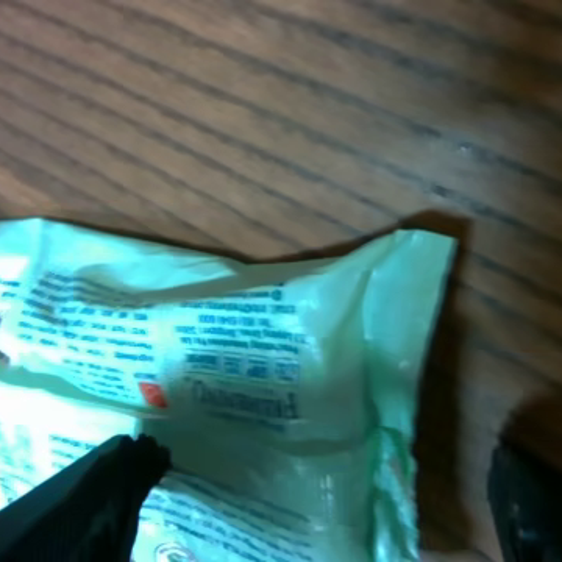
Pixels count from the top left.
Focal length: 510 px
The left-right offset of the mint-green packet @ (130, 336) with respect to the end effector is 35 millimeters to the left.
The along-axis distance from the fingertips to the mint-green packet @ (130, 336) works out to 9 millimeters.
